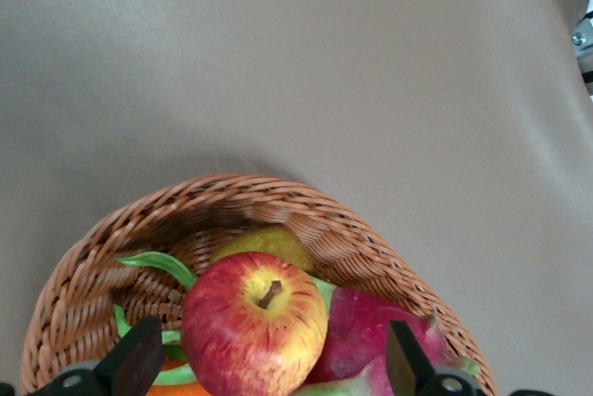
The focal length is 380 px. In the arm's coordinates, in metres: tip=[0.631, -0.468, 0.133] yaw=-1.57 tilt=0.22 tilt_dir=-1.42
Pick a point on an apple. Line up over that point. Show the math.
Apple: pixel (255, 320)
Spot straight below the gripper: (275, 341)
Gap right in the picture ≈ -0.008 m
Gap up in the picture ≈ 0.008 m
Picture right, in the arm's axes = (cos(yaw), sin(yaw)) = (cos(-1.57), sin(-1.57)) = (0.001, -1.000)
Picture up, in the arm's axes = (-sin(yaw), cos(yaw)) = (1.000, 0.001)
Move = gap right × picture right + gap up × picture up = -0.008 × (0.001, -1.000) + 0.008 × (1.000, 0.001) = (0.008, 0.008) m
Target = tip + move = (0.631, -0.468) + (0.008, 0.008) = (0.639, -0.460) m
Length of the move = √(0.008² + 0.008²) = 0.011 m
Lined up before the move (within 0.02 m)? 0.011 < 0.02, so yes
